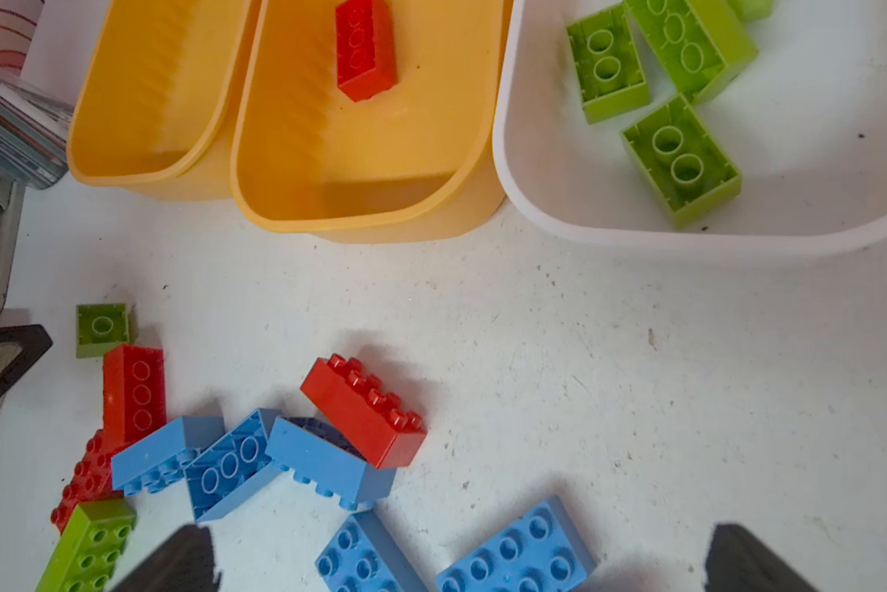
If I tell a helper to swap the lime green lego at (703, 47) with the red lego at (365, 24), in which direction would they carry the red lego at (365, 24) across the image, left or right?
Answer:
right
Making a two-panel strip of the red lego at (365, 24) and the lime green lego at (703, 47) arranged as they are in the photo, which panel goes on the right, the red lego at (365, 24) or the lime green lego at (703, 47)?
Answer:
the lime green lego
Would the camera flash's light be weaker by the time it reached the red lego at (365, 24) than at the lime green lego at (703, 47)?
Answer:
yes
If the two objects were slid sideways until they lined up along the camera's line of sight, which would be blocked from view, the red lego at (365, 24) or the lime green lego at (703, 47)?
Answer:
the red lego
